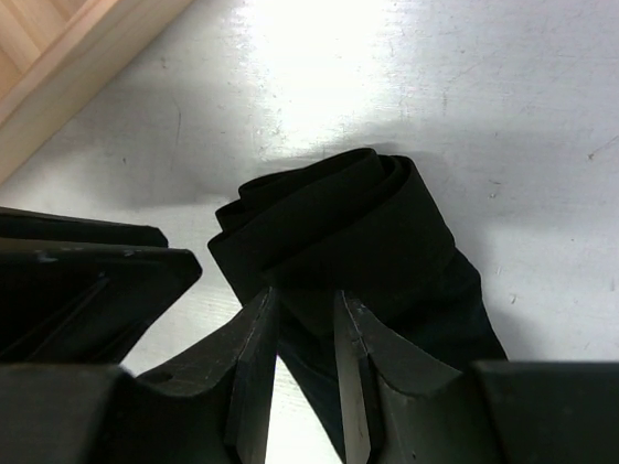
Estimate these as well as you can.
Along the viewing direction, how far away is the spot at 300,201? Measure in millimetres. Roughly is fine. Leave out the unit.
160
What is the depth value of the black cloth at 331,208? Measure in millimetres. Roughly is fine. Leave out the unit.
159
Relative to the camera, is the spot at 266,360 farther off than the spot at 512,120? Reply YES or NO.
NO
